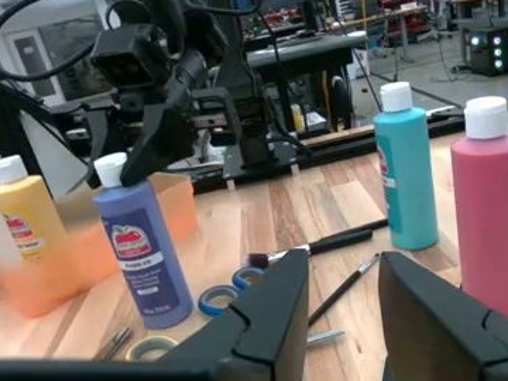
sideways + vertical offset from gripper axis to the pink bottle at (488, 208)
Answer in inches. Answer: To center the pink bottle at (488, 208) on the tool axis, the gripper moves 4.5in to the right and 2.5in down.
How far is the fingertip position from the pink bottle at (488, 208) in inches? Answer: Measured from the fingertips, the pink bottle at (488, 208) is 9.1in away.
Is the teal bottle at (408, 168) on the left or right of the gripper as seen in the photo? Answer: Measured against the claw, the teal bottle at (408, 168) lies right.
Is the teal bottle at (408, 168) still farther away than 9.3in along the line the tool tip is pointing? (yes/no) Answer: yes
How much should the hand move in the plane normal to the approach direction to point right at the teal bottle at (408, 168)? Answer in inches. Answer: To line the gripper up with the teal bottle at (408, 168) in its own frame, it should move 3.4in to the right and 2.9in down.
